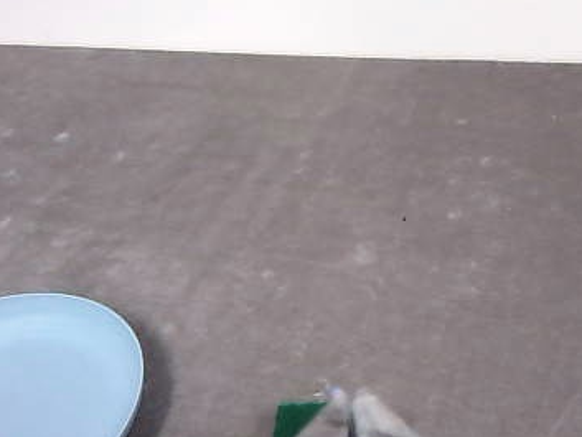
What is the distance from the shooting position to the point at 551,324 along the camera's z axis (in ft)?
1.594

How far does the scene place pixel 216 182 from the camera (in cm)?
67.3

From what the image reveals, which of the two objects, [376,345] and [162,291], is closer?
[376,345]

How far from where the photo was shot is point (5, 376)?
0.506 meters

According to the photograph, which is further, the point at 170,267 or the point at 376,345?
the point at 170,267

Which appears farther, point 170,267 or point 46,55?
point 46,55

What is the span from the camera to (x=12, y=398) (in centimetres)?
49.1

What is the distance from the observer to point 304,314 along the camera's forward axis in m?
0.526

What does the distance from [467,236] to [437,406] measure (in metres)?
0.168

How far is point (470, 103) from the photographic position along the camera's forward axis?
729 mm

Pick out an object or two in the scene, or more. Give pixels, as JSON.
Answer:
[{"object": "sponge", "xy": [294, 424]}]

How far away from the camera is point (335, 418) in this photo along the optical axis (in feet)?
0.382

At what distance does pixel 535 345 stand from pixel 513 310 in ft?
0.112

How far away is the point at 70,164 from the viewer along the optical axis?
0.725m

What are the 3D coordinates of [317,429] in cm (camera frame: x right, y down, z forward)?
(0.4, 3.2, 11.2)

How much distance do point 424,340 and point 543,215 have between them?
0.165 meters

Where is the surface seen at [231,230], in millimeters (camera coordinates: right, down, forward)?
(-48, 10, 615)

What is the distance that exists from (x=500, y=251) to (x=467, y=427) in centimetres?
16.6
